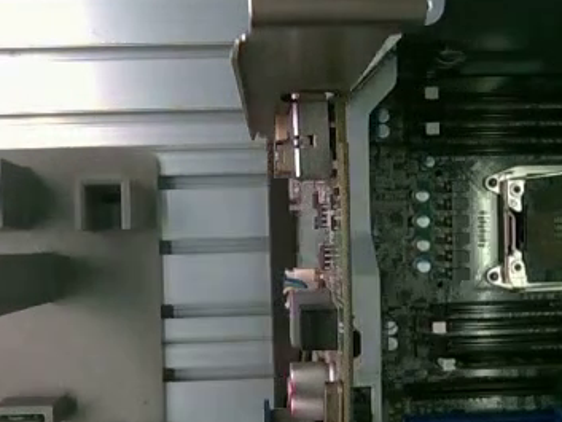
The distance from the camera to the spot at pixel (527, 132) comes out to 379 mm.
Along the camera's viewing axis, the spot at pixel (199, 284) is 386 mm out.
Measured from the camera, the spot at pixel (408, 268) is 372 mm away.
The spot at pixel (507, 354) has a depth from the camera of 371 mm.
